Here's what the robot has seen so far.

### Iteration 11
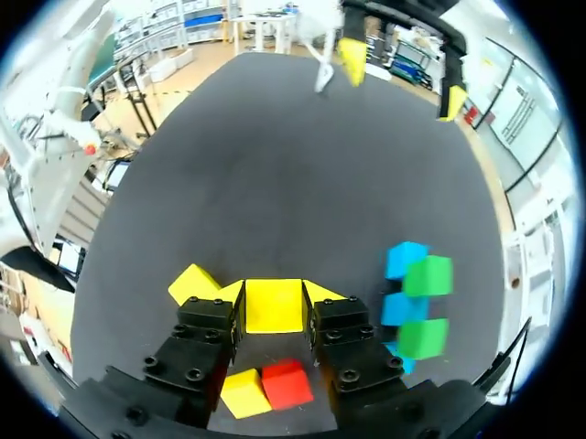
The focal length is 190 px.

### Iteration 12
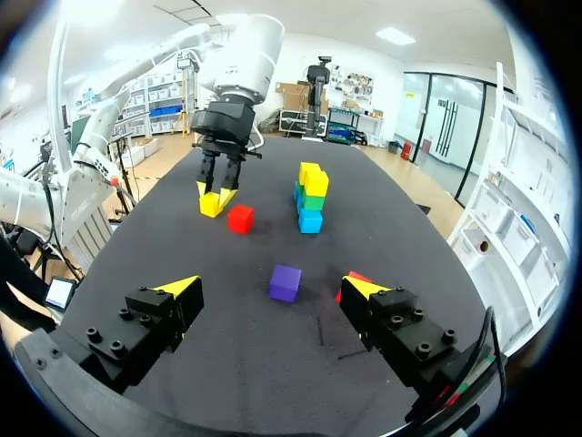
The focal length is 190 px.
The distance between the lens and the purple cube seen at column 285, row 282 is 19.2 cm.
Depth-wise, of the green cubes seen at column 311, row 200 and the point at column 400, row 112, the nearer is the green cubes seen at column 311, row 200.
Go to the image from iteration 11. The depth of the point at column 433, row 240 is 17.2 cm.
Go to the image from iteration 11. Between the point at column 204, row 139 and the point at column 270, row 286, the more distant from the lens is the point at column 204, row 139.
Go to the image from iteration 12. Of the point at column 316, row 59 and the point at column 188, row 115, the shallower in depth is the point at column 316, row 59.
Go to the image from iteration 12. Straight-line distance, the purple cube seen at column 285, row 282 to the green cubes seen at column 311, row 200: 14.1 cm.
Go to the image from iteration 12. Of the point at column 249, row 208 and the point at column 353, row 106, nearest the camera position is the point at column 249, row 208.
